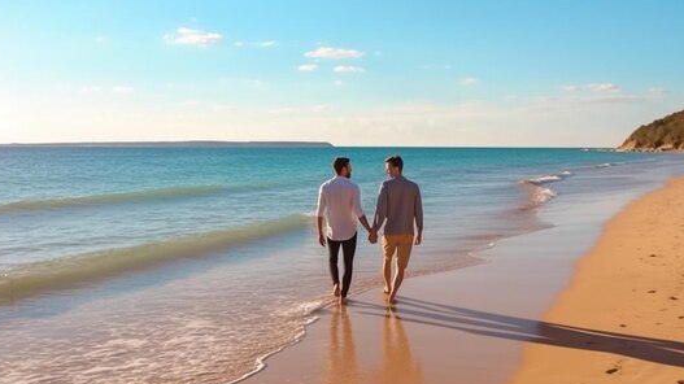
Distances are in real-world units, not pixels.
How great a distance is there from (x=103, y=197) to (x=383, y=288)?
2372cm

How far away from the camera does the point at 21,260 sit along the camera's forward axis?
12241mm

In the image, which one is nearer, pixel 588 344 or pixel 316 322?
pixel 588 344

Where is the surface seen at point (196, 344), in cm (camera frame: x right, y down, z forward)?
(-143, 150, 658)

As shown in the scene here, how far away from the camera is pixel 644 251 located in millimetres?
11205

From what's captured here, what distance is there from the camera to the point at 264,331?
23.1 feet

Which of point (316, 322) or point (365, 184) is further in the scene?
point (365, 184)

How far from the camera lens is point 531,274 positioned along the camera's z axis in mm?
9701

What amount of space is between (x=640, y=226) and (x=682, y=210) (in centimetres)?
313

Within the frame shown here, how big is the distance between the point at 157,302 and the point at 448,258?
203 inches

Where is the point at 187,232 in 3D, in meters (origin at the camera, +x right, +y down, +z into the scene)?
(-3.79, 1.01, 16.49)

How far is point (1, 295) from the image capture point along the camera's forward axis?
9116 millimetres

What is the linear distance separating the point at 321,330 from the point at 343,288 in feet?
4.39

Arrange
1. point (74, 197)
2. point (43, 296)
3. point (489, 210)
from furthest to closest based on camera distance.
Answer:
point (74, 197), point (489, 210), point (43, 296)

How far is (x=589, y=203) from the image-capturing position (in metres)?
22.2

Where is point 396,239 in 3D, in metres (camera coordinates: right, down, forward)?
(0.65, 0.57, 8.00)

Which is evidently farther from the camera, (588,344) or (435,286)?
(435,286)

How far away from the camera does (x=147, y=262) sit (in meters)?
12.0

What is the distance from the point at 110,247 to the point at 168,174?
42.4 meters

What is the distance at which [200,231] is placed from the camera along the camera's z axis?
16.7 metres

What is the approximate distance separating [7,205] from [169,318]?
20924 millimetres

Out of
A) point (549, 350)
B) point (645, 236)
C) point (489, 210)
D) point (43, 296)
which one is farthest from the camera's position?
point (489, 210)

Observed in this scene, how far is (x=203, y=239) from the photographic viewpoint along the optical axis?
15.1 metres
